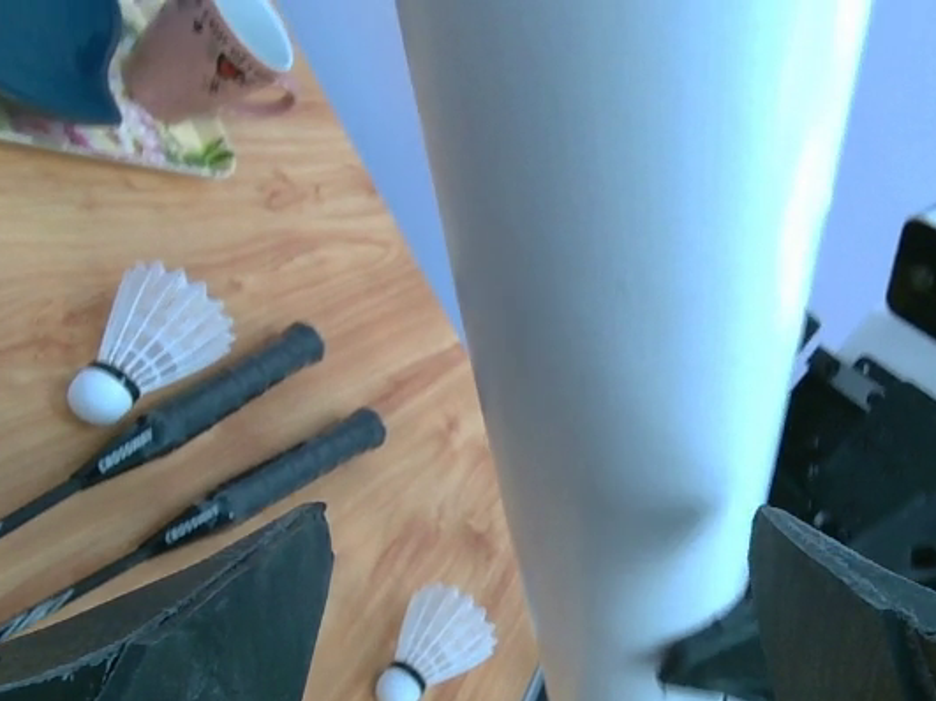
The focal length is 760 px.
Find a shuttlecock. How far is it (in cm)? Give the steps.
Pixel: (445, 647)
Edge pixels: (384, 670), (478, 607)
Span in the image = √((478 − 384)² + (670 − 607)²) = 113 px
True span ≈ 6.8 cm
Depth = focal length × true span / span in the image = 760 × 6.8 / 113 = 45.7 cm
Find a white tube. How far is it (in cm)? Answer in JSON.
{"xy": [637, 118], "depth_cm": 10.1}
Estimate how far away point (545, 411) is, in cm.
14.1
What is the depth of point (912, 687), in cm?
8.4
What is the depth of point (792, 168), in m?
0.112
